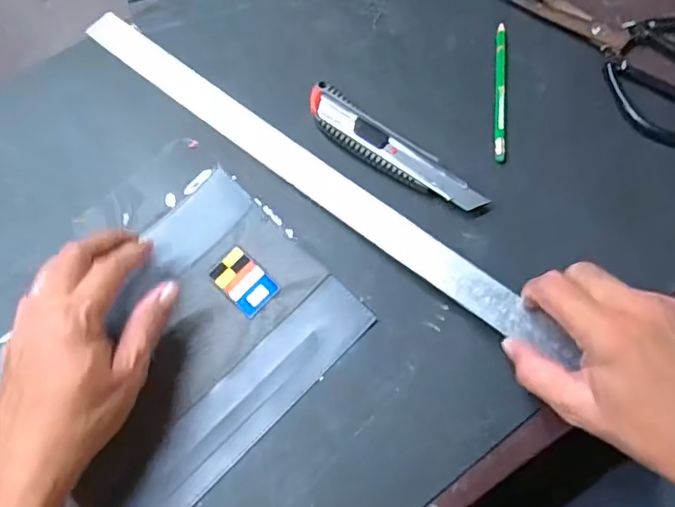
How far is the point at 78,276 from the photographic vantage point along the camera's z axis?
0.355 meters

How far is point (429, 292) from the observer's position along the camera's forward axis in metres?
0.403

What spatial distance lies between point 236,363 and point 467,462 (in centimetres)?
17.0

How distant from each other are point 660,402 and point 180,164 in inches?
14.56

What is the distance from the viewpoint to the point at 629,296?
315 mm

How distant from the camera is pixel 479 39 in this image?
1.622 feet

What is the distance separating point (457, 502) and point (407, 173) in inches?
9.26

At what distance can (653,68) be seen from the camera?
1.551 feet

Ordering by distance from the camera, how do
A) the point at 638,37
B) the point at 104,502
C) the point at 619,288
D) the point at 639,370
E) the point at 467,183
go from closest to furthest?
the point at 639,370 < the point at 619,288 < the point at 104,502 < the point at 467,183 < the point at 638,37

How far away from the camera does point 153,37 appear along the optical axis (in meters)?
0.512

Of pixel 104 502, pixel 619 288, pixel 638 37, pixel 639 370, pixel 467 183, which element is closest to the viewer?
pixel 639 370

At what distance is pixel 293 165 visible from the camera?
45.0 cm

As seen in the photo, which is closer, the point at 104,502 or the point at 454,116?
the point at 104,502

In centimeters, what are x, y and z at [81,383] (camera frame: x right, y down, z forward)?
(-14.2, 7.2, 31.7)

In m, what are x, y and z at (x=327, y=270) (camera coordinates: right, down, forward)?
(-0.007, 0.012, 0.417)

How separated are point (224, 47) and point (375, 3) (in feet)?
0.467

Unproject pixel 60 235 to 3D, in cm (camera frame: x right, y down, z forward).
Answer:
(-21.5, -1.4, 44.2)

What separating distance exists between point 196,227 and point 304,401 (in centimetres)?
15.4

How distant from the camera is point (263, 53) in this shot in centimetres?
49.1

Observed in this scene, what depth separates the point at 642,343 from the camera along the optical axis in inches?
11.54

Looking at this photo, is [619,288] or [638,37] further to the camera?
[638,37]

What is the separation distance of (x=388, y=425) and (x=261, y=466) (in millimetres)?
88

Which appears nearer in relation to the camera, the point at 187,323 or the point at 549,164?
the point at 187,323
